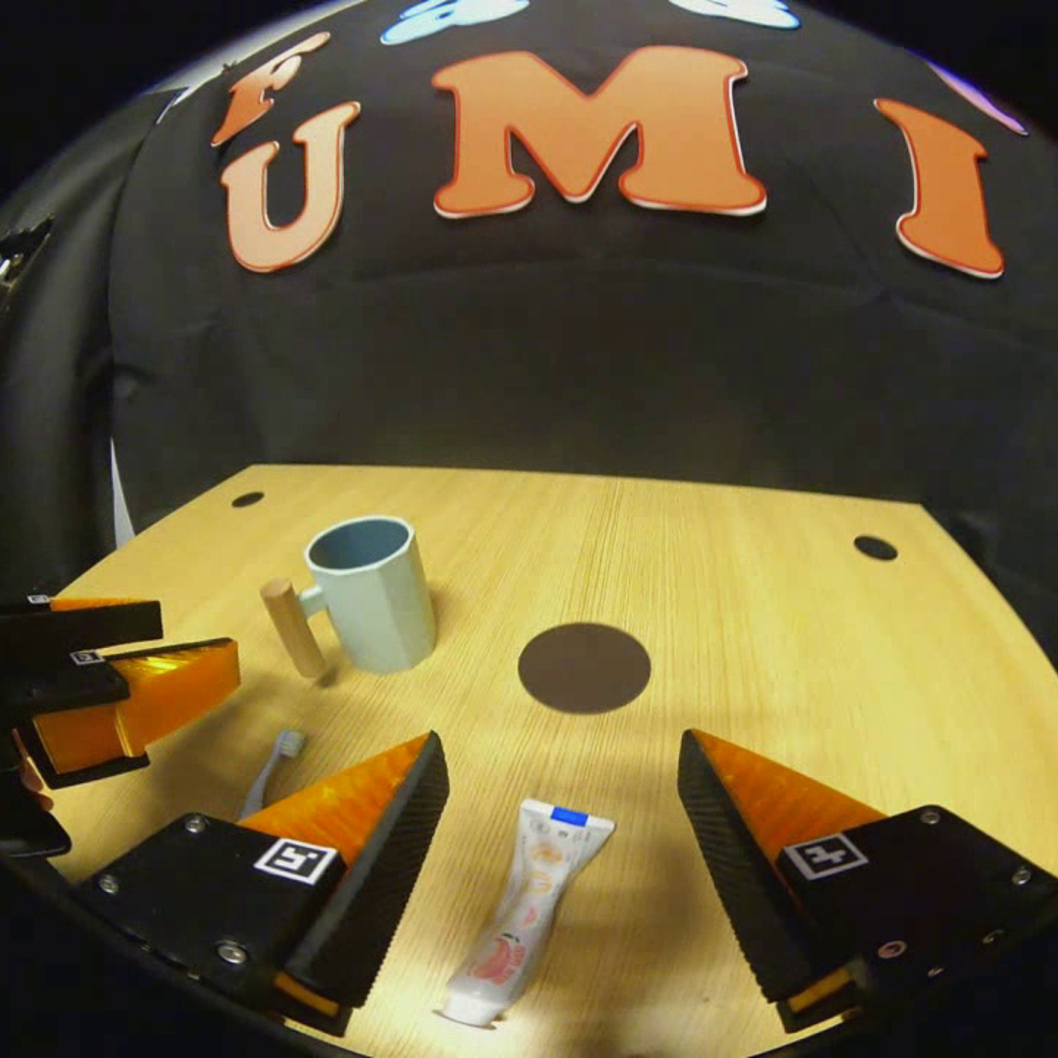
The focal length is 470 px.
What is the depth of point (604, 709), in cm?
30.7
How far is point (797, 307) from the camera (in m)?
0.44
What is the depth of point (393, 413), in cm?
65.3
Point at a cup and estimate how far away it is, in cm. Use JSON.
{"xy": [372, 594], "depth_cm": 29.6}
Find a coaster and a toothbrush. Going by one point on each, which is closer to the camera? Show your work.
Coaster: pixel (585, 667), depth: about 34.4 cm
Toothbrush: pixel (287, 744), depth: about 26.3 cm
Compare the depths: 26.3 < 34.4
Answer: toothbrush
